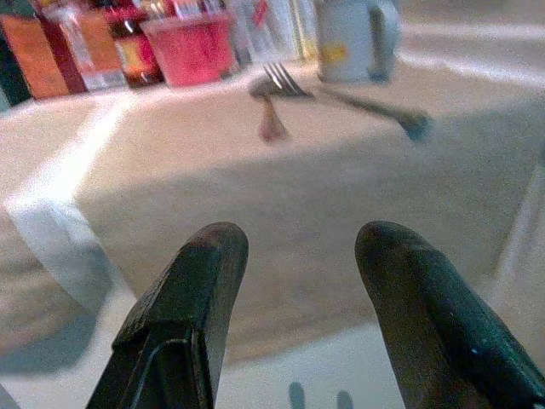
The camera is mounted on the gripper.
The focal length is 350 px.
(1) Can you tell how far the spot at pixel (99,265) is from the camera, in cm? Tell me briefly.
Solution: The spot at pixel (99,265) is at a depth of 23.0 centimetres.
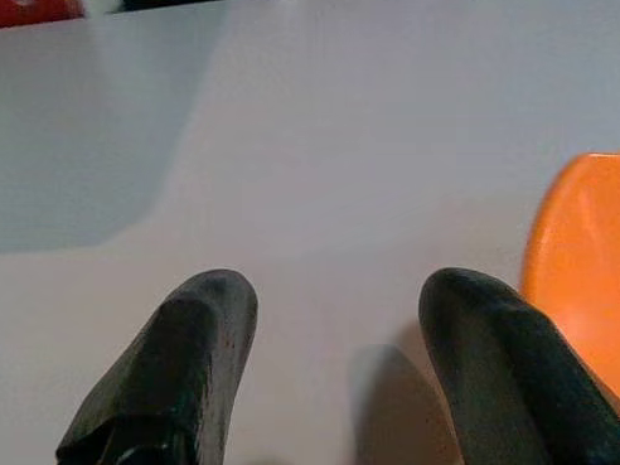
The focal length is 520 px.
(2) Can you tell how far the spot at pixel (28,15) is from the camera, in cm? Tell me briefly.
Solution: The spot at pixel (28,15) is at a depth of 56.3 centimetres.
